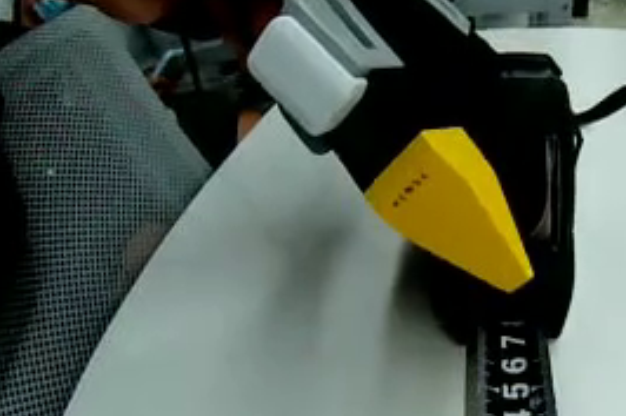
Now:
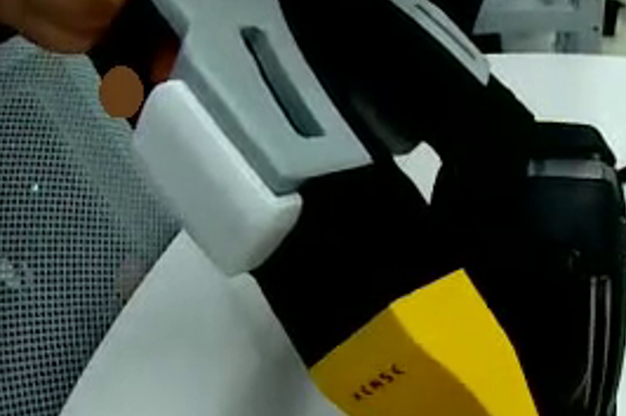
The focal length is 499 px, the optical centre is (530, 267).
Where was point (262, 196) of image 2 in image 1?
[347, 77]
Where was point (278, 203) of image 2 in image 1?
[356, 81]
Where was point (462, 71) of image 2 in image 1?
[449, 25]
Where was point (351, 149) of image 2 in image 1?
[392, 57]
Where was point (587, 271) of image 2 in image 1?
[543, 132]
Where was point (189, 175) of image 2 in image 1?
[294, 63]
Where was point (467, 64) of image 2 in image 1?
[452, 20]
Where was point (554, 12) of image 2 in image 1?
out of view
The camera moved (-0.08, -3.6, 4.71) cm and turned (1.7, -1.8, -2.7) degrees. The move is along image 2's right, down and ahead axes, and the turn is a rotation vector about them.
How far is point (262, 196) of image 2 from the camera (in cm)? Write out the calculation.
In image 1: (347, 77)
Lens distortion: too large to triangulate
Depth ≈ 6.5 cm
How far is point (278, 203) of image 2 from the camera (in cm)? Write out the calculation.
In image 1: (356, 81)
Lens distortion: too large to triangulate
Depth ≈ 6.6 cm
